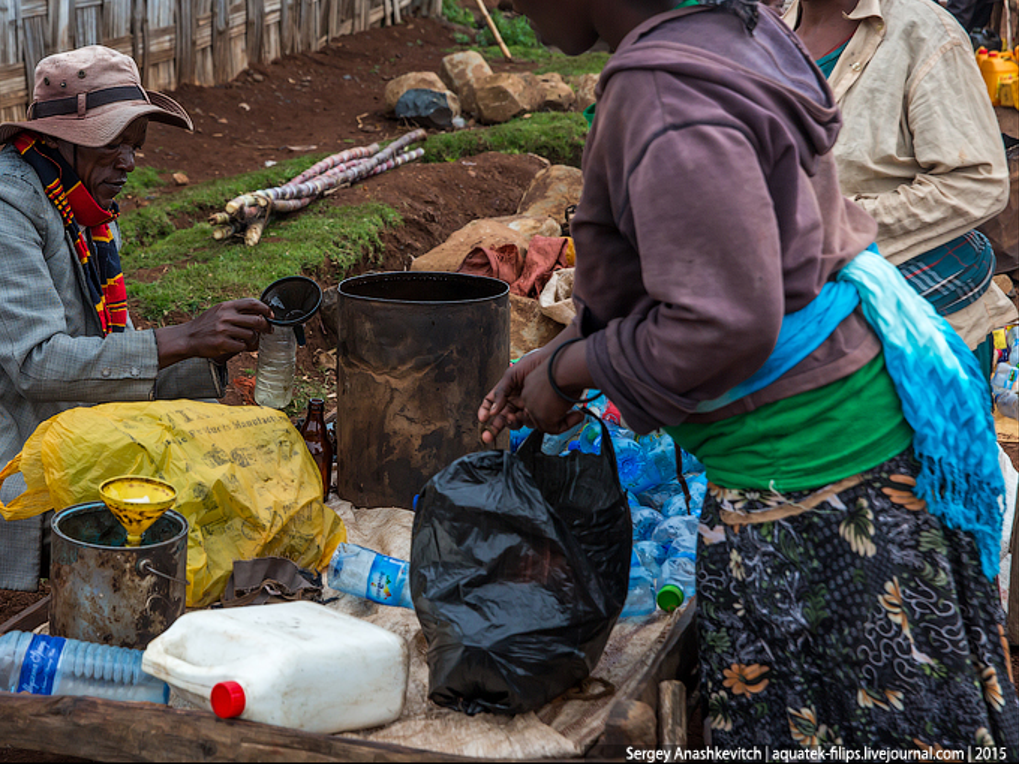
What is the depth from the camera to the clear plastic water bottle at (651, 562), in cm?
284.4
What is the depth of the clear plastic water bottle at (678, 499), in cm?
319.7
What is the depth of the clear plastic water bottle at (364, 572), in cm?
262.9
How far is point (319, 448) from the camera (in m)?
3.422
